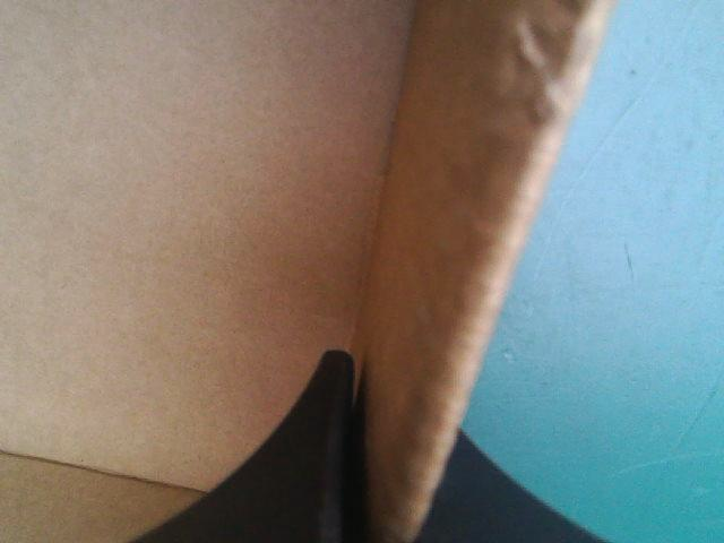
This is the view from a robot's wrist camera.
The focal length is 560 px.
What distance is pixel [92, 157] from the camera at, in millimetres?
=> The camera is 156 millimetres from pixel [92, 157].
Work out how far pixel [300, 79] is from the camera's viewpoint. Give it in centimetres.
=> 15.1 centimetres or so.
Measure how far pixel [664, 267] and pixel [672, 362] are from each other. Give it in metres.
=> About 0.031 metres, straight-line.
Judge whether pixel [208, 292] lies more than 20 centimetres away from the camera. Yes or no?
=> no
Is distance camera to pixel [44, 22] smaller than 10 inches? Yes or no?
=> yes
